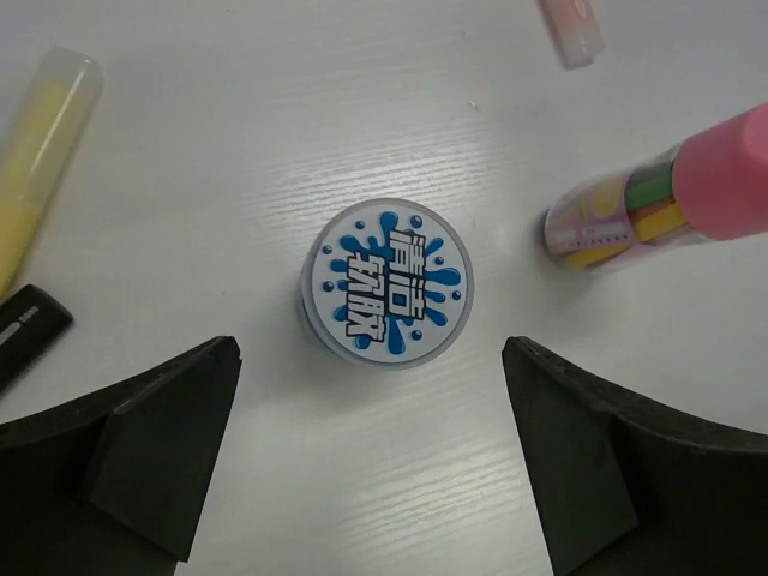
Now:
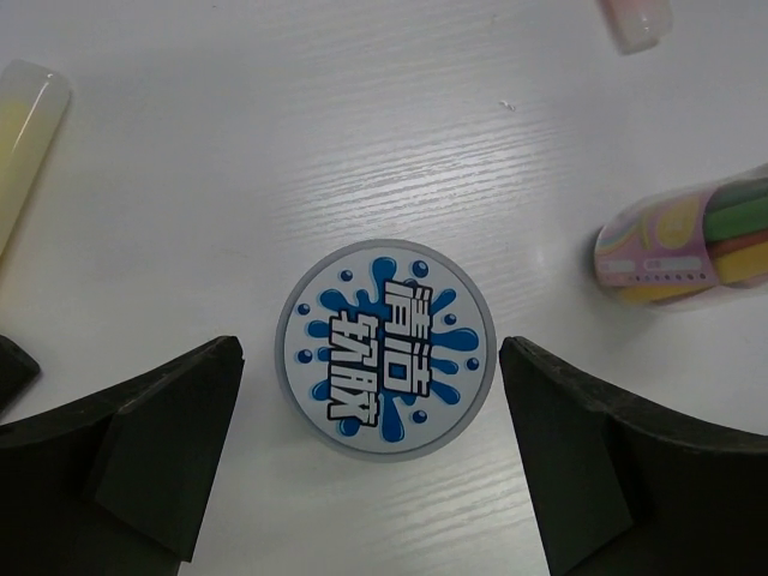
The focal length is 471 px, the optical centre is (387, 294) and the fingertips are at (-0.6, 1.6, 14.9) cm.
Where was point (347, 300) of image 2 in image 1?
[361, 244]
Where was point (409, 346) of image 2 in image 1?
[408, 280]
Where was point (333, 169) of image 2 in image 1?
[328, 153]
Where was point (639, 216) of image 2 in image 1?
[578, 195]
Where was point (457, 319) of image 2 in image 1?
[444, 261]
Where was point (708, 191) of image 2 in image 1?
[627, 172]
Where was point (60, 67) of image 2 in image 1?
[94, 56]
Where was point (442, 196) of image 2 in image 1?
[421, 178]
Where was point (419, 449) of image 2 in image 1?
[416, 360]
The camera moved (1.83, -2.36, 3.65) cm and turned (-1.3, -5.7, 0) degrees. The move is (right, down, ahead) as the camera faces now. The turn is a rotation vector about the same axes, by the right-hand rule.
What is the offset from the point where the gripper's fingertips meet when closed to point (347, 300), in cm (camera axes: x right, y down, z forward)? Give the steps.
In image 1: (361, 244)
Lens distortion: small
Without the rotation = (361, 244) rotated by (1.3, 5.7, 0) degrees = (408, 233)
Disparity in y = 233 − 300 = -67 px
Pixels from centre = 233 − 294 = -61 px
Depth = (focal length × move down − pixels from centre × move ahead) / disparity = (471 × (-2.36) − (-61) × 3.65) / (-67) = (-1111.56 − (-222.65)) / (-67) = -888.91 / (-67) = 13.3 cm
Right of the camera = (x − centre x) × depth / focal length = (347 − 387) × 13.3 / 471 = -1.1 cm
Down from the camera = (y − centre y) × depth / focal length = (300 − 294) × 13.3 / 471 = 0.2 cm
From the fingertips = (right, down, depth) − fingertips = (-1.1, 0.2, 13.3) − (-0.6, 1.6, 14.9) = (-0.5, -1.4, -1.6) cm
Is that point where the fingertips would close? no
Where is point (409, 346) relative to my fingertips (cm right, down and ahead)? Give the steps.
In image 1: (408, 280)
Lens distortion: small
Without the rotation = (408, 280) rotated by (1.3, 5.7, 0) degrees = (455, 269)
Disparity in y = 269 − 346 = -77 px
Pixels from centre = 269 − 294 = -25 px
Depth = (focal length × move down − pixels from centre × move ahead) / disparity = (471 × (-2.36) − (-25) × 3.65) / (-77) = (-1111.56 − (-91.25)) / (-77) = -1020.31 / (-77) = 13.3 cm
Right of the camera = (x − centre x) × depth / focal length = (409 − 387) × 13.3 / 471 = 0.6 cm
Down from the camera = (y − centre y) × depth / focal length = (346 − 294) × 13.3 / 471 = 1.5 cm
From the fingertips = (right, down, depth) − fingertips = (0.6, 1.5, 13.3) − (-0.6, 1.6, 14.9) = (1.2, -0.1, -1.6) cm
Is that point where the fingertips would close? maybe
